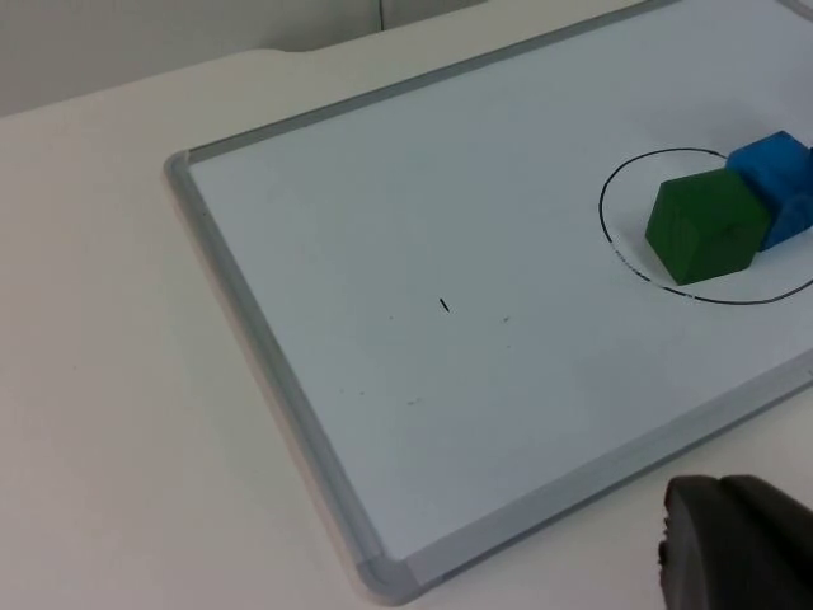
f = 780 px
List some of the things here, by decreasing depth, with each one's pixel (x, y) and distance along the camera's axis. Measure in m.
- whiteboard: [470, 334], 0.491 m
- green block: [712, 224], 0.480 m

